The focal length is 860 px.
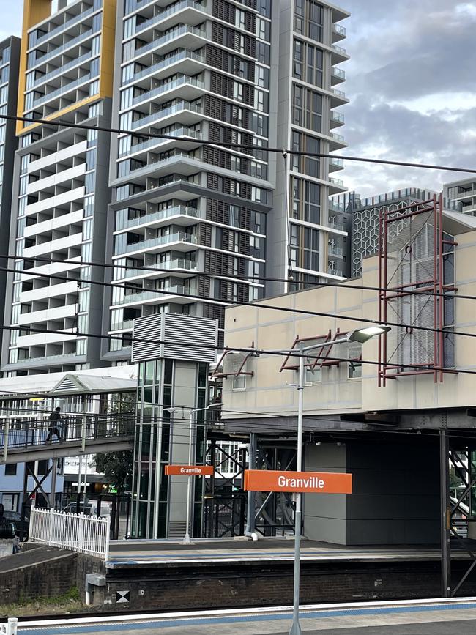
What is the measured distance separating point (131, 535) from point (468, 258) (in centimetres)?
2487

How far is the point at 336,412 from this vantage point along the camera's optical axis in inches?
1347

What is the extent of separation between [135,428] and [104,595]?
19264 mm

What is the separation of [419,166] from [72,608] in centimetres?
1773

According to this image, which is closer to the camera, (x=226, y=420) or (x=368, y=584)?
(x=368, y=584)

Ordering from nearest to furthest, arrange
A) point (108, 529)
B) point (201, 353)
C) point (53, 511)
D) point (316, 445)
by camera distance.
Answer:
point (108, 529) < point (53, 511) < point (316, 445) < point (201, 353)

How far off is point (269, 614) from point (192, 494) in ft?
75.0

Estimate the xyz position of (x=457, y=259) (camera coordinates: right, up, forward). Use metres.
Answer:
(7.37, 1.94, 28.89)

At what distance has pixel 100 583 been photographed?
26.5m

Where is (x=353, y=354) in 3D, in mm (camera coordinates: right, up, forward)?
(4577, -1482, 34125)

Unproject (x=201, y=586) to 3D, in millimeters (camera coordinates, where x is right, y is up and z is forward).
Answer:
(-1190, -8648, 27672)

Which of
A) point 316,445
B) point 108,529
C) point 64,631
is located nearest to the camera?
point 64,631

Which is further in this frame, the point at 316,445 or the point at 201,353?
the point at 201,353

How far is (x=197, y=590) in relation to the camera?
27.6 m

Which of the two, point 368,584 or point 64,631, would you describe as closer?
point 64,631

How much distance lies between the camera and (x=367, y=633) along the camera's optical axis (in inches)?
738

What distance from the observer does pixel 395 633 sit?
18.8 m

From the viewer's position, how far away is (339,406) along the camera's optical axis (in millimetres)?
34219

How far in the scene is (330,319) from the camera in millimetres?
35312

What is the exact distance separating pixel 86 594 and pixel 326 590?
27.9 feet

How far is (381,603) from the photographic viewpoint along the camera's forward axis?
22.9 meters

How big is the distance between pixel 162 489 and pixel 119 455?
2150 cm

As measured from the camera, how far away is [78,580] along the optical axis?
2831 centimetres
